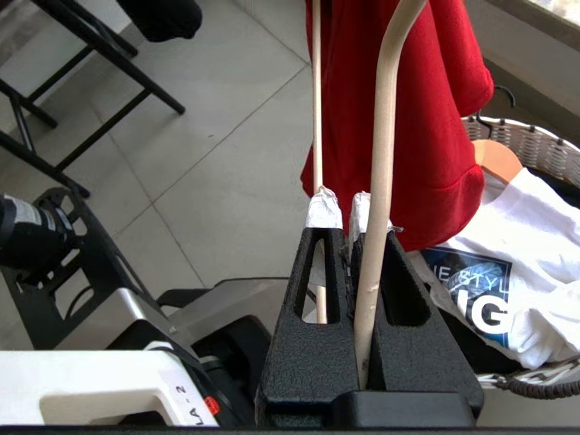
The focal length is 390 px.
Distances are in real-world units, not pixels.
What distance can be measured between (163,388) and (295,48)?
3.415 feet

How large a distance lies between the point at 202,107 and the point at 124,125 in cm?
30.9

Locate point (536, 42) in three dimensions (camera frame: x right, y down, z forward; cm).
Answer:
(46.2, -32.8, 70.5)

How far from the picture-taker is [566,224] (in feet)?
1.484

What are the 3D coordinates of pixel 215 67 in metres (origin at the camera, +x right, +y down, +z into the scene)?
(-0.236, -0.482, 1.278)

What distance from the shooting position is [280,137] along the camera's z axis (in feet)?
3.604

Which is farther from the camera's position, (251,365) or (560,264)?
(251,365)

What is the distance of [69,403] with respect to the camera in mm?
312

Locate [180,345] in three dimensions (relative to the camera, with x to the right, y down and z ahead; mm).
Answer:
(-137, 162, 503)

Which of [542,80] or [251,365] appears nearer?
[251,365]

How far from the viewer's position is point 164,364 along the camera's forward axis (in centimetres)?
44.1

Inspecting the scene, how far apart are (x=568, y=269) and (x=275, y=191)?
726 millimetres

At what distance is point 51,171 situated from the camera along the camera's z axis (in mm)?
1169

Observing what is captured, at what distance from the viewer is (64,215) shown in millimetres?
583

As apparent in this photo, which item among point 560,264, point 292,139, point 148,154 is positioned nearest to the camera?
point 560,264

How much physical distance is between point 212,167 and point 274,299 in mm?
590

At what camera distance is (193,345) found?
707mm

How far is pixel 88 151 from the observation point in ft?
4.541

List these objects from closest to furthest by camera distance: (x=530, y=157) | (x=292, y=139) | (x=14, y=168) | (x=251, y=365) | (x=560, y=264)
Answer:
(x=560, y=264), (x=530, y=157), (x=251, y=365), (x=292, y=139), (x=14, y=168)

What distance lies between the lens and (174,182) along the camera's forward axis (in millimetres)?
1195

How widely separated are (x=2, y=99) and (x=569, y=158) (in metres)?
1.651

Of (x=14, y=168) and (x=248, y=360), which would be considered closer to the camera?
(x=248, y=360)

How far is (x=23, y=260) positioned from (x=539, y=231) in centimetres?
66.8
